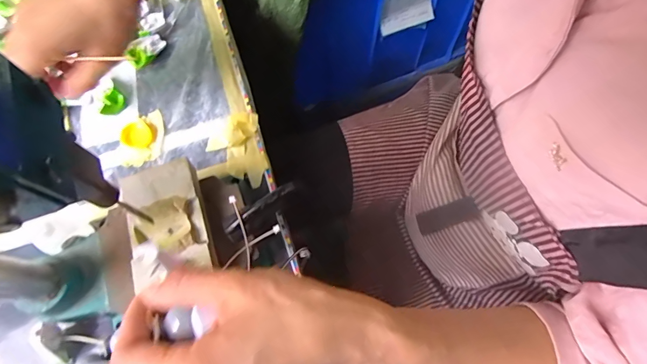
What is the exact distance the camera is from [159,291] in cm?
21.3

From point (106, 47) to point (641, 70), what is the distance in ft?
1.078

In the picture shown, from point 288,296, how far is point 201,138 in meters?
0.248

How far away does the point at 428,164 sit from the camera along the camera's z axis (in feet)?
1.415

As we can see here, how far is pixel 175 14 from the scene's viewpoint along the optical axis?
43.1 cm

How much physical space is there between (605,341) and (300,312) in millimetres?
207

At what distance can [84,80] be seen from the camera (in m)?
0.303

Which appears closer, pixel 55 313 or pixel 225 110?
pixel 55 313

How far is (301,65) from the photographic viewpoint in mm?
668

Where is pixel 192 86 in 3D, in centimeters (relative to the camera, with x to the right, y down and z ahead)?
(-14.2, -10.3, 40.5)

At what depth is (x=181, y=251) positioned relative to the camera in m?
0.294

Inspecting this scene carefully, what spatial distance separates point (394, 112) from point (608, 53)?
325mm

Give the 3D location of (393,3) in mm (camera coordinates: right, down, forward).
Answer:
(122, -312, 655)

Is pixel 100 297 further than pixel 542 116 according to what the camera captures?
Yes

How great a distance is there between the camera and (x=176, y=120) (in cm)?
39.2

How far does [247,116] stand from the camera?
39.4cm

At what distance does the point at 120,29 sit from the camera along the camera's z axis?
279mm

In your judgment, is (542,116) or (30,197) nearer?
(30,197)

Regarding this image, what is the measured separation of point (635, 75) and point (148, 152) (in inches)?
15.15

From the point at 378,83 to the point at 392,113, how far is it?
0.383 meters

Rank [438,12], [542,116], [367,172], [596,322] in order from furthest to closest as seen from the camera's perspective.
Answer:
[438,12], [367,172], [596,322], [542,116]

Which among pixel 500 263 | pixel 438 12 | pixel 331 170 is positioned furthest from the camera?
pixel 438 12

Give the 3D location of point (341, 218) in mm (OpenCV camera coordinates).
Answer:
(24, 49, 505)
